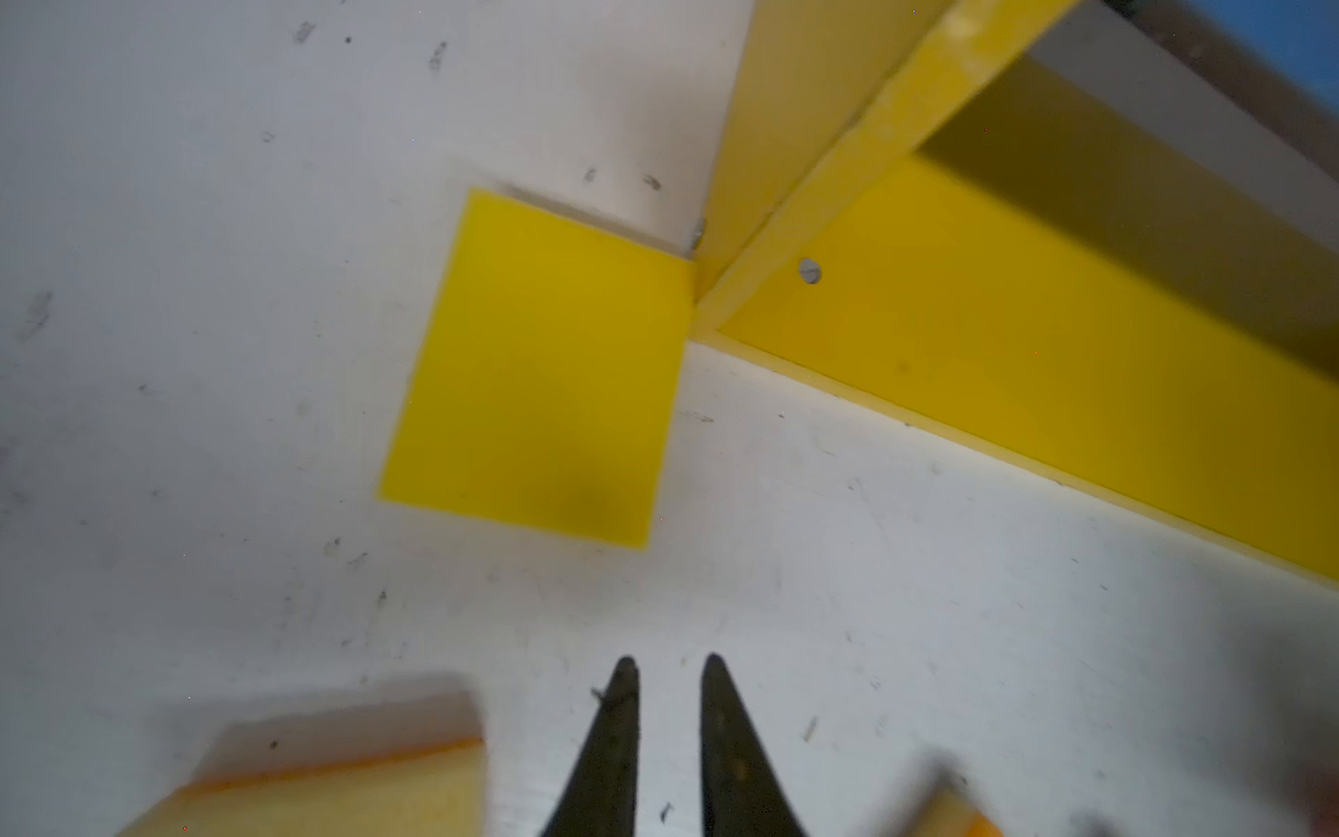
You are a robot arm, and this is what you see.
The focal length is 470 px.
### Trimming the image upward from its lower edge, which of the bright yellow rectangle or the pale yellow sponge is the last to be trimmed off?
The bright yellow rectangle

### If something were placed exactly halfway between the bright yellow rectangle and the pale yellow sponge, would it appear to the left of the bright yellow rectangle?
Yes

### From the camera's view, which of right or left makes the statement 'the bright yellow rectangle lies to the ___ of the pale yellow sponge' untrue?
Left

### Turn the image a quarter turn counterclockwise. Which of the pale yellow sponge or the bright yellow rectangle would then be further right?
The pale yellow sponge

